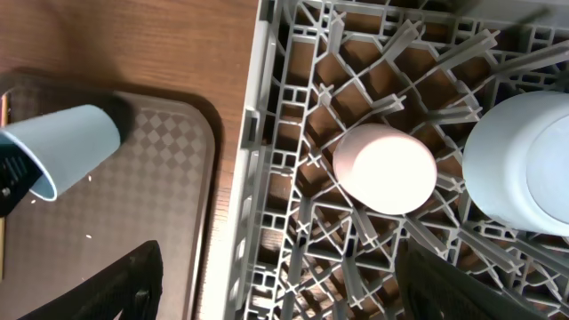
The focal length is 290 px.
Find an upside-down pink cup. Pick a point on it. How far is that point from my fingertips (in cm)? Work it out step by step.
Where the fingertips would meet: pixel (281, 264), depth ≈ 9.5 cm
Upside-down pink cup: pixel (384, 169), depth ≈ 19.7 cm
Forward = object depth - fingertip depth = 19.7 - 9.5 = 10.2 cm
Right of the fingertips ≈ 7.1 cm
Down from the fingertips ≈ -2.7 cm
Total distance = sqrt(forward^2 + right^2 + down^2) = sqrt(10.2^2 + 7.1^2 + (-2.7)^2) = 12.7 cm
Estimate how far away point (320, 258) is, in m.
0.309
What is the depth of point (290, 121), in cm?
29.5
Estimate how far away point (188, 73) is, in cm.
32.3
